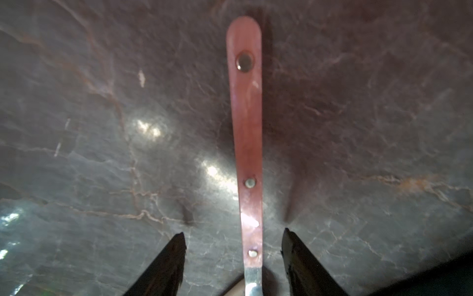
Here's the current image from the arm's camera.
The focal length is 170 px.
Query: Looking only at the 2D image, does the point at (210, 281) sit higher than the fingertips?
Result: no
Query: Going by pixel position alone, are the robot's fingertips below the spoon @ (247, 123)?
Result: yes
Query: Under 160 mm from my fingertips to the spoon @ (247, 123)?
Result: yes
